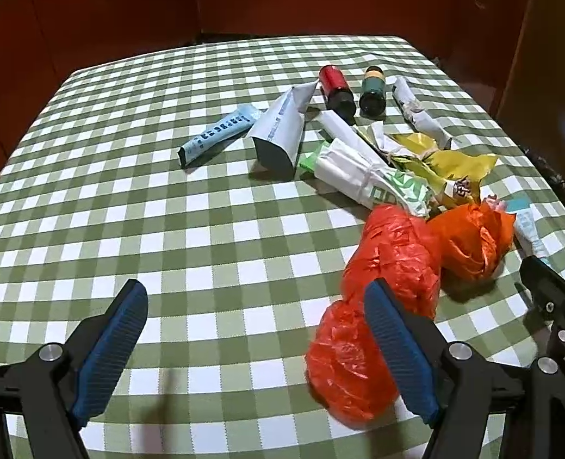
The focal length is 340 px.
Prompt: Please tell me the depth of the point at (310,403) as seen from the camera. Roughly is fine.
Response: 13 centimetres.

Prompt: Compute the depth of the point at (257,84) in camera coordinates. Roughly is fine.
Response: 32 centimetres.

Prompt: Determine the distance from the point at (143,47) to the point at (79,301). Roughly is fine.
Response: 165 centimetres.

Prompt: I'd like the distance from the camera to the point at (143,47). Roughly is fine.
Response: 139 centimetres.

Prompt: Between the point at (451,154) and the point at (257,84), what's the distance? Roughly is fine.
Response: 21 centimetres.

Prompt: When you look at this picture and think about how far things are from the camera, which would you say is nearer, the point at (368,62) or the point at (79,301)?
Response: The point at (79,301).

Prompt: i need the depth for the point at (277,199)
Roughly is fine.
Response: 21 centimetres.

